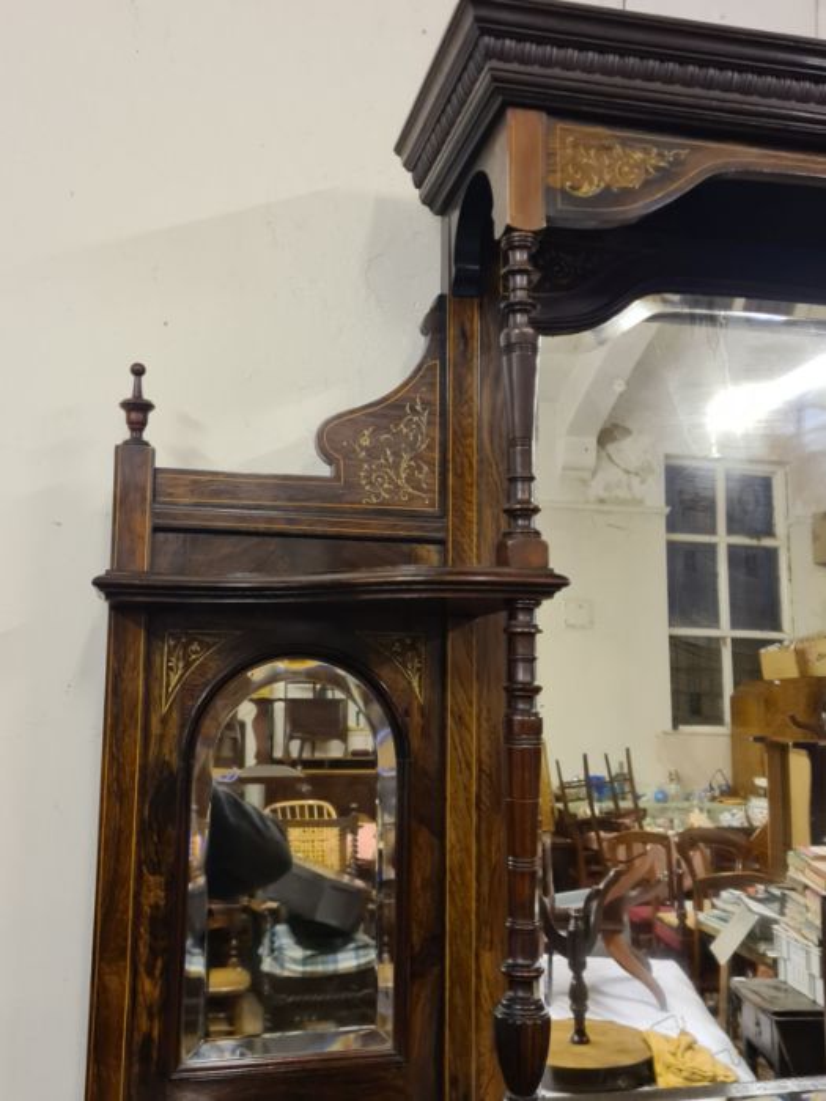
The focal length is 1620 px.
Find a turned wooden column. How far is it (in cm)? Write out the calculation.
Location: (519, 697)
Opposite edges: (519, 231), (519, 1093)
Apparent span = 1093 - 231 = 862 px
Real span ~ 73.2 cm
Depth = focal length * real span / apparent span = 1620 * 73.2 / 862 = 137.6 cm
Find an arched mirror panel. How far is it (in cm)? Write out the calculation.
Location: (291, 869)
Opposite edges: (276, 1057), (301, 658)
Apparent span = sqrt((301 - 276)**2 + (1057 - 658)**2) = 400 px
Real span ~ 37.9 cm
Depth = focal length * real span / apparent span = 1620 * 37.9 / 400 = 153.5 cm
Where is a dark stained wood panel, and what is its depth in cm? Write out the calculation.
Location: (279, 554)
Opposite edges: (153, 554), (442, 551)
Apparent span = sqrt((442 - 153)**2 + (554 - 551)**2) = 289 px
Real span ~ 27.7 cm
Depth = focal length * real span / apparent span = 1620 * 27.7 / 289 = 155.3 cm
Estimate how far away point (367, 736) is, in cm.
155.6
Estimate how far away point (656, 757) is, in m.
1.608
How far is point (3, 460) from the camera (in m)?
1.572
